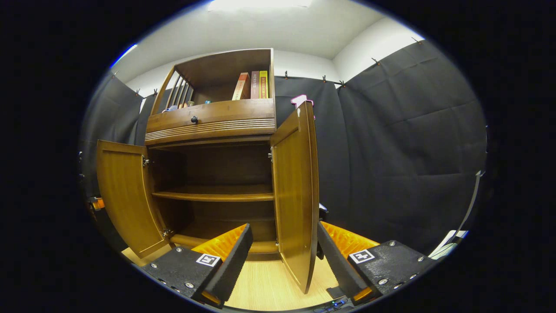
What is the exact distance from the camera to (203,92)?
0.832m

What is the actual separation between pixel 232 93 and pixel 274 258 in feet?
3.953

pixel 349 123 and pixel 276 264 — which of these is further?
pixel 349 123

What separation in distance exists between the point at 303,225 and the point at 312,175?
0.104 metres

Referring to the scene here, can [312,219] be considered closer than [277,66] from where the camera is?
Yes

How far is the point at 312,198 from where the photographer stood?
17.4cm

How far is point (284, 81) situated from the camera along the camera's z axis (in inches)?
42.77

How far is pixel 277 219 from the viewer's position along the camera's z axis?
1.410 ft

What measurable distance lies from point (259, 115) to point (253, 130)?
6.5 cm

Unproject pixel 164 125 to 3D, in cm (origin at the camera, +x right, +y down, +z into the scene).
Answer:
(-46.9, -15.8, 40.7)

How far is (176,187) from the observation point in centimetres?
57.8

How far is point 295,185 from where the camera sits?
0.794 ft

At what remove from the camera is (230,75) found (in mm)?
739

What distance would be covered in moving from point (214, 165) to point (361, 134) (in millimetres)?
1116

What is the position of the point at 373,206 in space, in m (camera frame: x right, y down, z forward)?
(0.718, 0.399, 0.821)

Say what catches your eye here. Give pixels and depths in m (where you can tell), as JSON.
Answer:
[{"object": "light wooden floor", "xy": [265, 282]}, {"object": "brown wooden shoe cabinet", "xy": [212, 117], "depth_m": 0.440}, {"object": "dark knob", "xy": [194, 119], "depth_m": 0.412}]

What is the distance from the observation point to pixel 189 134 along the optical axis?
423 mm

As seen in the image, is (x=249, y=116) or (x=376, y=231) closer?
(x=249, y=116)
